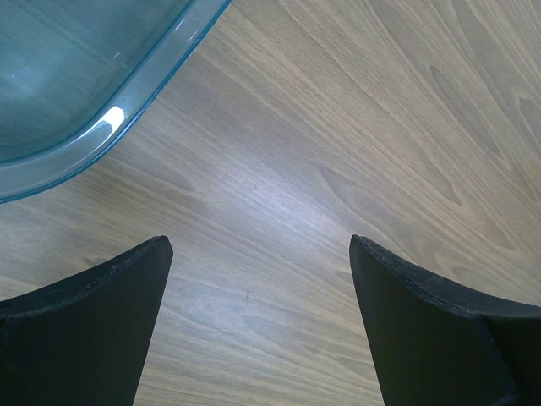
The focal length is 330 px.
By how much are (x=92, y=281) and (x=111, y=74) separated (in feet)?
0.506

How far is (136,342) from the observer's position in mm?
115

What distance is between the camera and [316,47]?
25.7 cm

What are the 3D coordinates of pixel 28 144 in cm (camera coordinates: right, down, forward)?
(-13.9, -3.6, 18.6)

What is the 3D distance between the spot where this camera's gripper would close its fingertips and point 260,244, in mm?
111

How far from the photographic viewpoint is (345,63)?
0.271 metres

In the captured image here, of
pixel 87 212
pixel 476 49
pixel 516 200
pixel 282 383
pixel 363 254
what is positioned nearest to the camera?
pixel 363 254

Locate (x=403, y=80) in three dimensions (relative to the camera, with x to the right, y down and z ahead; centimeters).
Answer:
(12.0, -11.6, 30.1)

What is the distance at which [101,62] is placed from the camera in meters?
0.196

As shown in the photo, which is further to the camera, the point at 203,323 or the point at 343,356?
the point at 343,356

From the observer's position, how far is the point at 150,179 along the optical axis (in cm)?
21.7

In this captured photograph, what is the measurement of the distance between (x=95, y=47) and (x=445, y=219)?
34.7cm

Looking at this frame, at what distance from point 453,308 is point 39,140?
0.714 feet

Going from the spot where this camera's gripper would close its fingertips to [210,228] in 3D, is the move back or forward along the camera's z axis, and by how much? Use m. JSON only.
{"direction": "forward", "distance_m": 0.091}

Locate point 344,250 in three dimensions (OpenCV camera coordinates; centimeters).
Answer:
(6.4, 3.9, 29.7)

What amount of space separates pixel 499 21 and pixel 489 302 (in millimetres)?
399

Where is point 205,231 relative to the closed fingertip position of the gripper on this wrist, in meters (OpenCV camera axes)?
(-0.042, 0.001, 0.089)

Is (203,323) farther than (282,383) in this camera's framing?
No

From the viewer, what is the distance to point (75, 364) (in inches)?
3.14

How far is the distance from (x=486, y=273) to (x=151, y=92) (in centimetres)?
41.9

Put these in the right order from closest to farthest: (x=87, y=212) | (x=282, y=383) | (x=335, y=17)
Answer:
(x=87, y=212) → (x=335, y=17) → (x=282, y=383)

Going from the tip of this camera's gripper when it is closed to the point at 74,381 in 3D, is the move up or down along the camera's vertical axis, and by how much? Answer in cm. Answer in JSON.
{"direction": "down", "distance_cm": 2.6}

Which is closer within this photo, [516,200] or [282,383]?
[282,383]

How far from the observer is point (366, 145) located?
0.958 feet

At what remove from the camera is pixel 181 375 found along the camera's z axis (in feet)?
0.805

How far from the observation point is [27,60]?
18.0cm

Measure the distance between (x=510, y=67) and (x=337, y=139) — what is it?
25.0cm
